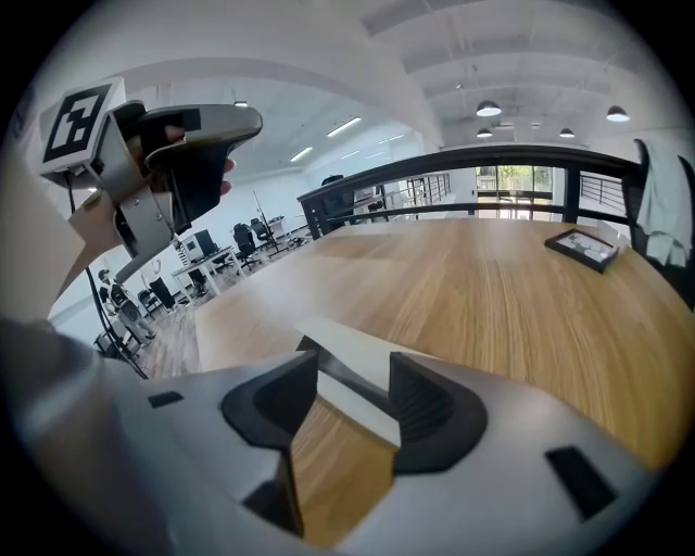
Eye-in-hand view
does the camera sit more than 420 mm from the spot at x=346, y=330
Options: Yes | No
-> No
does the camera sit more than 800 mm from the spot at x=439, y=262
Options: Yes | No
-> No
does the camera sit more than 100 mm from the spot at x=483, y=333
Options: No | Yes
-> Yes
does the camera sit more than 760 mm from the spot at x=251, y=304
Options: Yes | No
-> No
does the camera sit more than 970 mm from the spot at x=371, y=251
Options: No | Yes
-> No
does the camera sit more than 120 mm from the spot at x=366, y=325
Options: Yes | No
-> Yes
